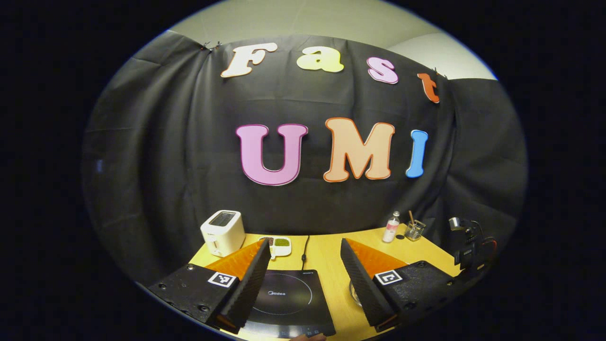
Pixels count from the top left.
The picture puts the surface at (246, 260) at a depth of 3.7 inches.
Measured from the camera, the closer of the surface at (300, 264) and the surface at (255, 240) is the surface at (300, 264).
Straight-line distance, the surface at (246, 260) to the surface at (305, 229): 25.4 inches.
The estimated depth of the surface at (245, 161) from the camera is 24.3 inches.
